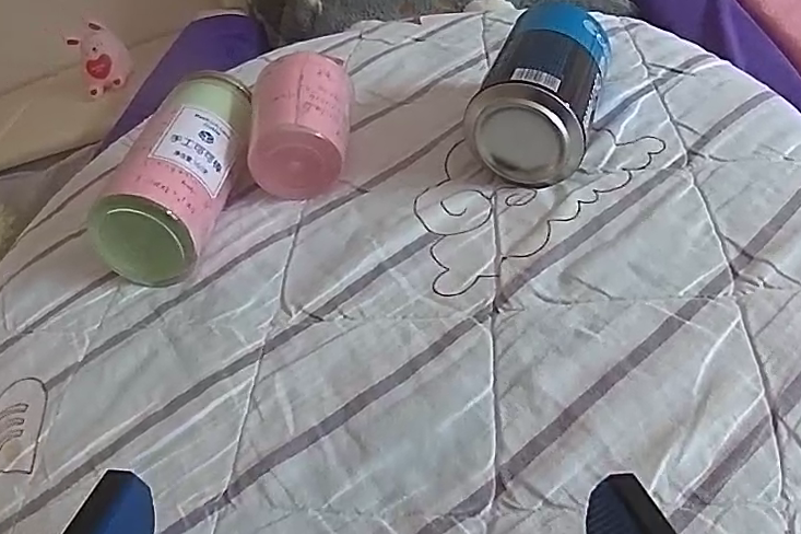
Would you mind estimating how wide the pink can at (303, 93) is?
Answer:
roughly 5.3 centimeters
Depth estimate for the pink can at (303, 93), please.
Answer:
Maybe 36.9 centimeters.
